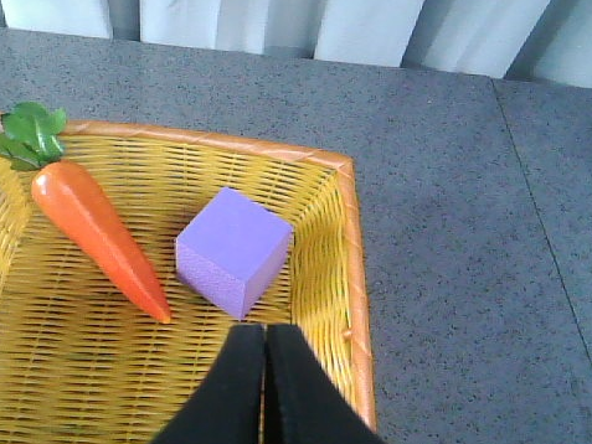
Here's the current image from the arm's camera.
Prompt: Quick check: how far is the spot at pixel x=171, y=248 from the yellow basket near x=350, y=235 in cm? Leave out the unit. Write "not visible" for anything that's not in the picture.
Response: 14.0

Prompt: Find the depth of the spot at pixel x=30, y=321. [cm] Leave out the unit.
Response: 42.2

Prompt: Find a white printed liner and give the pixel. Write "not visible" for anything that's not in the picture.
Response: not visible

